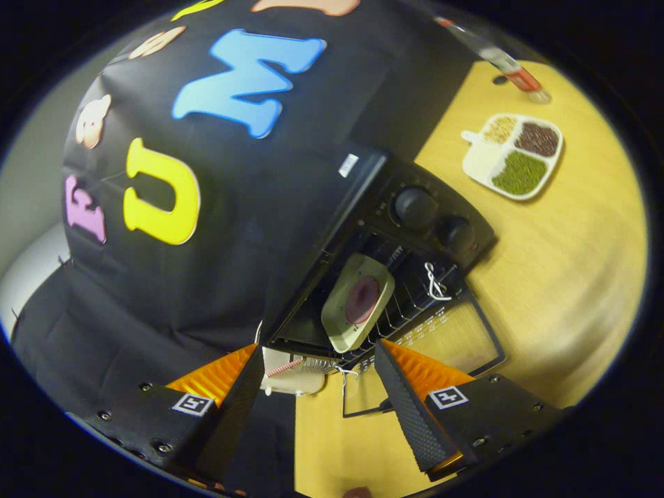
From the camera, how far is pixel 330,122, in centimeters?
about 43.1 centimeters
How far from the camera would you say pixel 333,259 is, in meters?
about 0.214 meters
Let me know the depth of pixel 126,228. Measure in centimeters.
about 54.2 centimeters
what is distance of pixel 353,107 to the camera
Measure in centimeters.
about 39.3 centimeters
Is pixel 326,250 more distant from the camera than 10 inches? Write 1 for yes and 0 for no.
0
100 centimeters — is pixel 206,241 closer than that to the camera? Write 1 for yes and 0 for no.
1
